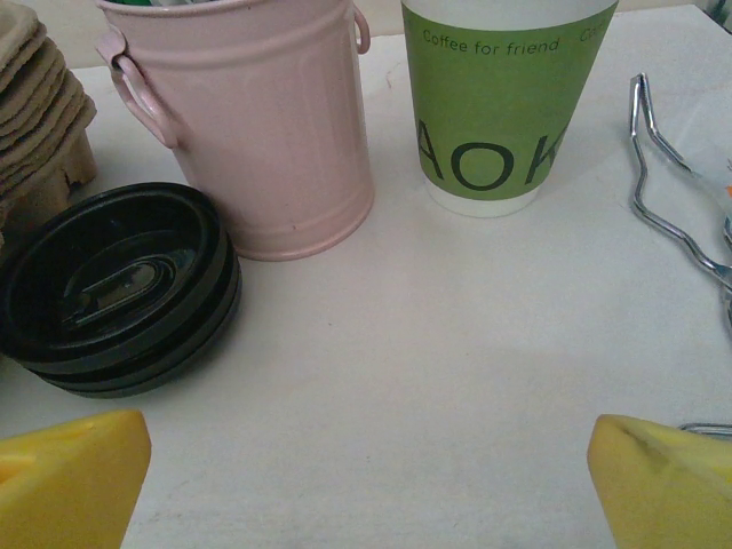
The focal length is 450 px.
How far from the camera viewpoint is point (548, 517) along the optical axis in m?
0.140

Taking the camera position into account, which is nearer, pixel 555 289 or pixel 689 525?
pixel 689 525

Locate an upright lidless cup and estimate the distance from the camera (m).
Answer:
[503, 114], 0.174 m

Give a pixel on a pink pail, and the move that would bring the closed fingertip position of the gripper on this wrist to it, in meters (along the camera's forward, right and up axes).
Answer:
(263, 126), offset (0.071, -0.038, 0.088)

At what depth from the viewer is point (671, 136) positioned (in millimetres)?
251

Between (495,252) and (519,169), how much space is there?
0.038 metres

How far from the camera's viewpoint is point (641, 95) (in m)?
0.241

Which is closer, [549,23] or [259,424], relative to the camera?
[549,23]

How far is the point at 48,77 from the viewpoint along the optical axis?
214 millimetres

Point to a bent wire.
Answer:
(641, 173)

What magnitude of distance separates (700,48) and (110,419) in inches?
15.86

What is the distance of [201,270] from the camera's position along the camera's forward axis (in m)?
0.161

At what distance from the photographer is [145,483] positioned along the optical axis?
0.158 meters

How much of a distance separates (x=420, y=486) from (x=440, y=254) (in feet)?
0.340

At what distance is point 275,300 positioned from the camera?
204 millimetres

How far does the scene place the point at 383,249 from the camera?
0.713ft

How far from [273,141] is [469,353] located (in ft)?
0.368

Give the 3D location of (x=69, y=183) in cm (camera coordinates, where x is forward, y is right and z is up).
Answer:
(26.0, -17.2, 5.3)

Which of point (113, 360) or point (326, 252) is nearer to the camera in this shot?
point (113, 360)

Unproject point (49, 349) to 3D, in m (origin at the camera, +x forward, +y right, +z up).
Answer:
(0.146, -0.103, -0.025)
